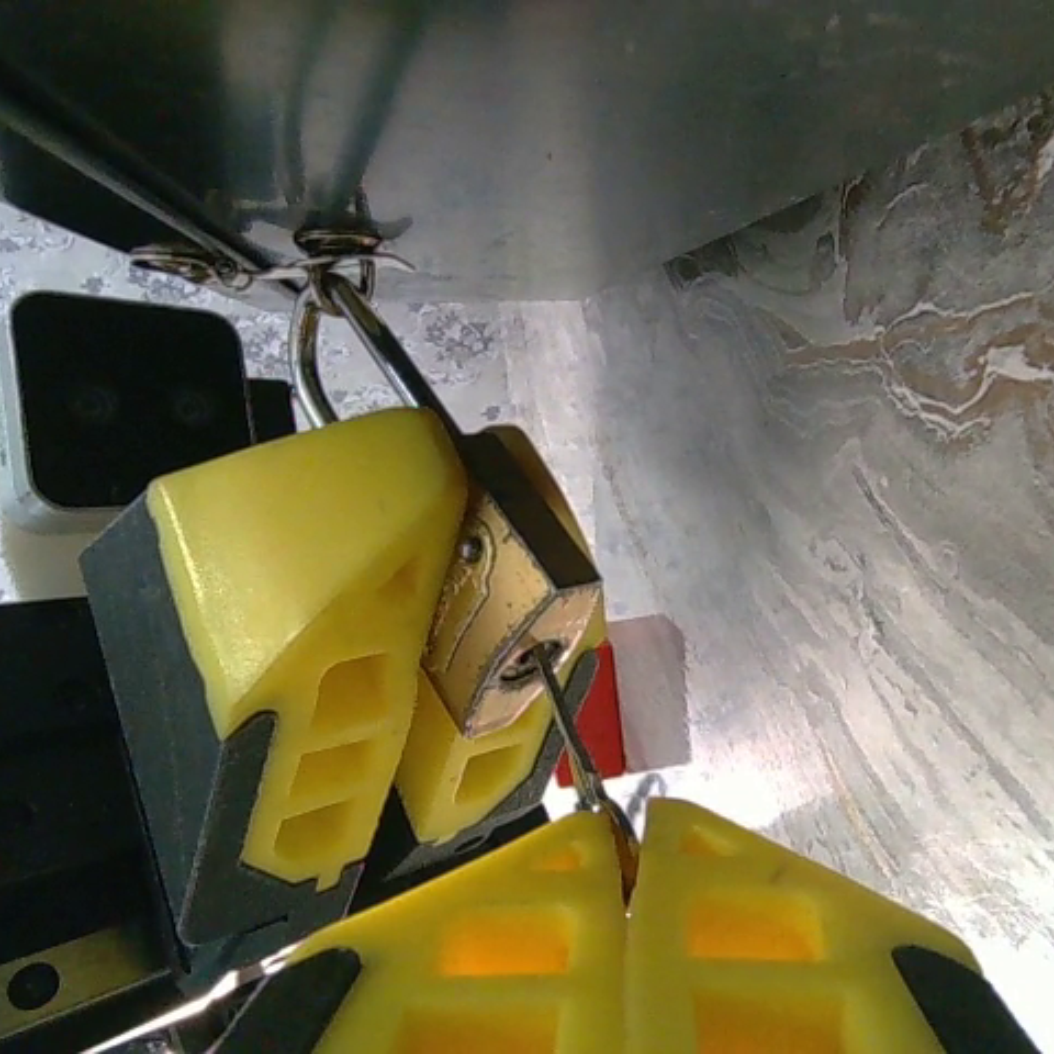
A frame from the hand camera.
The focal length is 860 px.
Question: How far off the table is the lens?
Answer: 0.061 m

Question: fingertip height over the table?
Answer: 0.047 m

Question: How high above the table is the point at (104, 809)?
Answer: 0.117 m

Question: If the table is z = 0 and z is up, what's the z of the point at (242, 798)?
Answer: 0.089 m

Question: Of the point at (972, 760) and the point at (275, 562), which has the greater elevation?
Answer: the point at (275, 562)

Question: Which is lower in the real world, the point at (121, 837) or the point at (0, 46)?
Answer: the point at (0, 46)

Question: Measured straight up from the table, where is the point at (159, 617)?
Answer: 0.097 m

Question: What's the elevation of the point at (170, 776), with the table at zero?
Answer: 0.099 m

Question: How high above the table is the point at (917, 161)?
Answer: 0.000 m

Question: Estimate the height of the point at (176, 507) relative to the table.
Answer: 0.092 m

